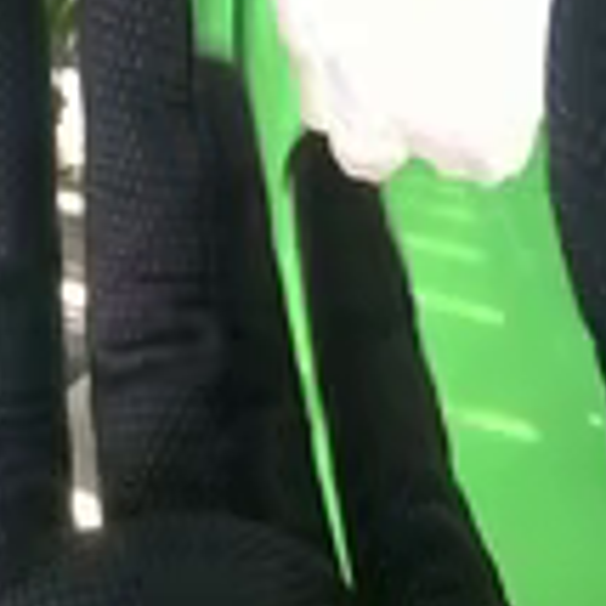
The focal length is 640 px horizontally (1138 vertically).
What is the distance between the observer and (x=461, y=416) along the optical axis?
122.6cm

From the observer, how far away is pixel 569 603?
124.8 centimetres

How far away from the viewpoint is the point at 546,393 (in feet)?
3.945

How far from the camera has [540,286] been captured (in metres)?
1.177

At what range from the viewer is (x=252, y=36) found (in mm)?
1198
